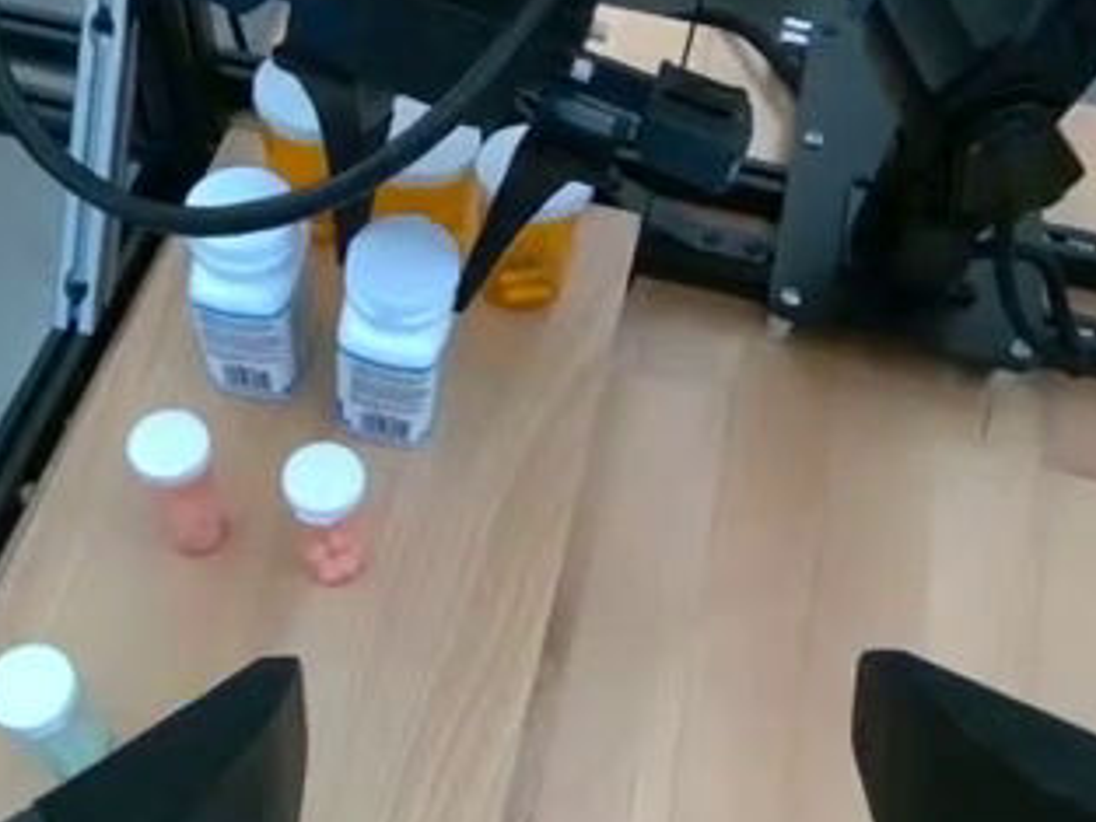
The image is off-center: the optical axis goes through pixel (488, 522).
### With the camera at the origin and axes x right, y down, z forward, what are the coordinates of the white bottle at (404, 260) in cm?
(-2.7, -8.4, 38.6)

